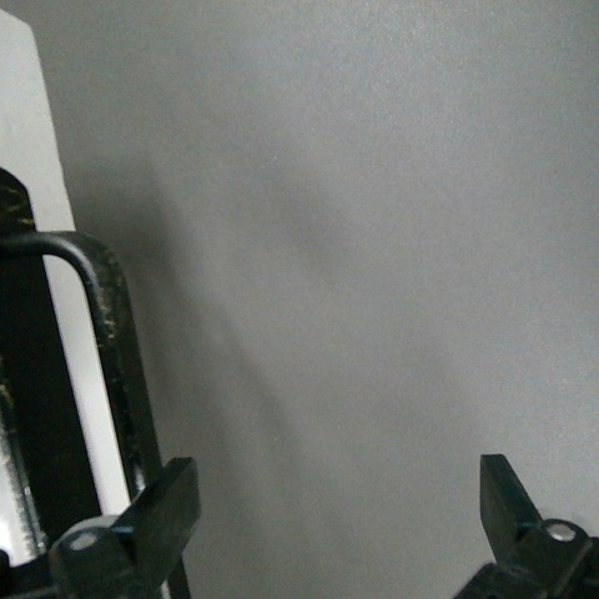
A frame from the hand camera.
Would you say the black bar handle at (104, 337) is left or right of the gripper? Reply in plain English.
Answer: Left, as far as I can tell.
